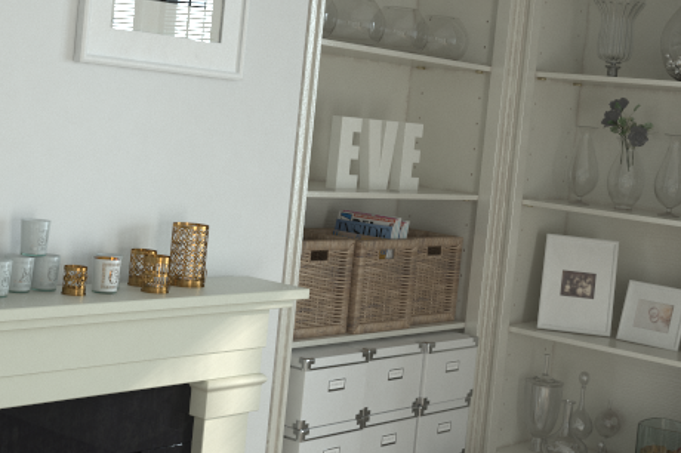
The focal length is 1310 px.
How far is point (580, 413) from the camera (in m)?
4.250
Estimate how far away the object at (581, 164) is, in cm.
425.3
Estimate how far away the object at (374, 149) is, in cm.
389.9
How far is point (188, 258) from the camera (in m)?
2.942
